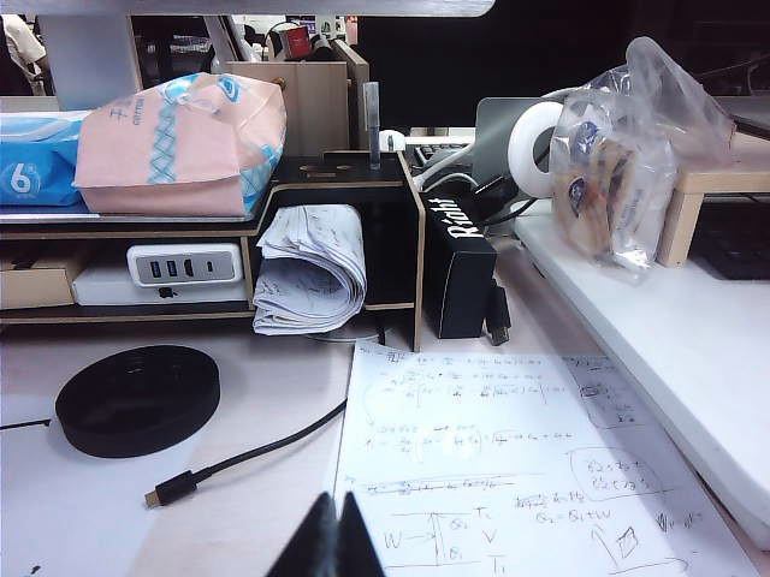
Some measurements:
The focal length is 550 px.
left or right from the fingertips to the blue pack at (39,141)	Left
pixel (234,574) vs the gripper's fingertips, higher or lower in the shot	Lower
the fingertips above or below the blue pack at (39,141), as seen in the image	Below
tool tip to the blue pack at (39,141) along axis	30 centimetres
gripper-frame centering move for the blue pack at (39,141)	Left 24 centimetres; down 3 centimetres
